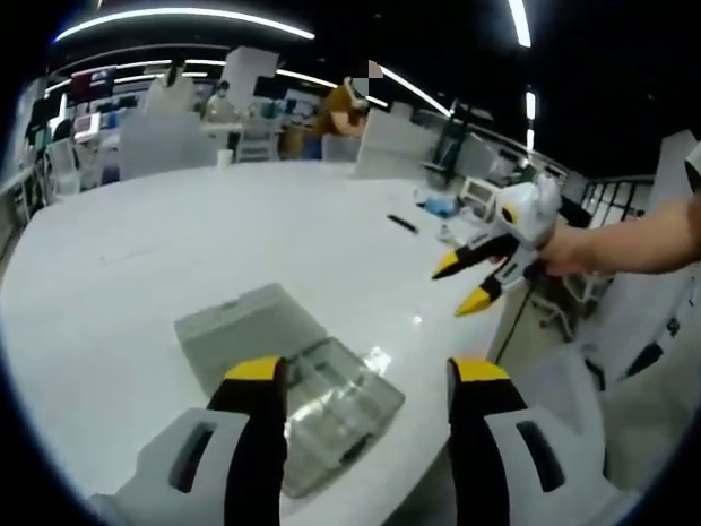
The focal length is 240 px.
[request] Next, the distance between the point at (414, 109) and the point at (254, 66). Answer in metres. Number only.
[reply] 3.2
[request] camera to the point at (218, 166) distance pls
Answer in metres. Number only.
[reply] 0.9
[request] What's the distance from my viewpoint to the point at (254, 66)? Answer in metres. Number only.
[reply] 2.6
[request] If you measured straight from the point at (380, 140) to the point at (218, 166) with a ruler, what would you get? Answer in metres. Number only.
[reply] 0.8
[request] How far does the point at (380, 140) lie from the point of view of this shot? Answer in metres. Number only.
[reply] 1.1
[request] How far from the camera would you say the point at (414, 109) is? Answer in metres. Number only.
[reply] 4.1
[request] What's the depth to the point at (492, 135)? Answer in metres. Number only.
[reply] 3.9
